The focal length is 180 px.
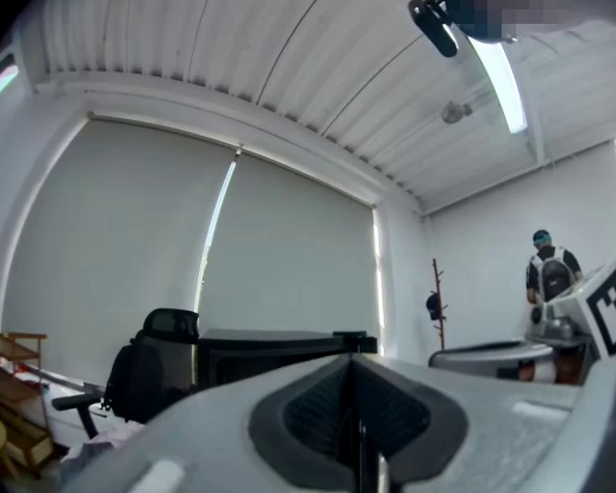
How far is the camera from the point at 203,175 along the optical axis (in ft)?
4.575

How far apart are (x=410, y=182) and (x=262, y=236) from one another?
6.703ft

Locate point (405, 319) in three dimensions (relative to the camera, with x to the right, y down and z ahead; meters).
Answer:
(1.064, 0.806, 1.679)

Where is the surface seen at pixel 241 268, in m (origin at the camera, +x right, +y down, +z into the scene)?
(-0.500, 0.157, 1.328)

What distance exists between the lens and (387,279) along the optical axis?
5.952 ft

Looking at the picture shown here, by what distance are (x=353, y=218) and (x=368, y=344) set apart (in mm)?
1759

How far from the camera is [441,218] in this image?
91.59 inches

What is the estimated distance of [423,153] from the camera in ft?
5.587

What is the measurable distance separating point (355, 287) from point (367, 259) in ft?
1.285

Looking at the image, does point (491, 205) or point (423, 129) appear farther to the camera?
point (491, 205)

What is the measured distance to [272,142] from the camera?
158.7 cm

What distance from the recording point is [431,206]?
91.28 inches

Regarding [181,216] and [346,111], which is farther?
[346,111]

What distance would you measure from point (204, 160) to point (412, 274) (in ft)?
8.201

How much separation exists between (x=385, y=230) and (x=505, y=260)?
1.639 metres

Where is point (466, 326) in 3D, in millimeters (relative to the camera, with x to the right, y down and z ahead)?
(2026, 1019, 1618)

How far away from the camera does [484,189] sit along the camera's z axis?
1.804m

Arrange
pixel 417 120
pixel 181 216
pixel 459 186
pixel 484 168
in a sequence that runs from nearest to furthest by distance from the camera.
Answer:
1. pixel 181 216
2. pixel 417 120
3. pixel 484 168
4. pixel 459 186

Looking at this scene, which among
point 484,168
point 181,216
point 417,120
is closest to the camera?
point 181,216

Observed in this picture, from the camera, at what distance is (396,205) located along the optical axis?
7.297ft

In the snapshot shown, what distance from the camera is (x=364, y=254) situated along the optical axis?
1.930 metres

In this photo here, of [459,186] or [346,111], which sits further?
[459,186]

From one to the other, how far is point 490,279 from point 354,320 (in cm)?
186.1
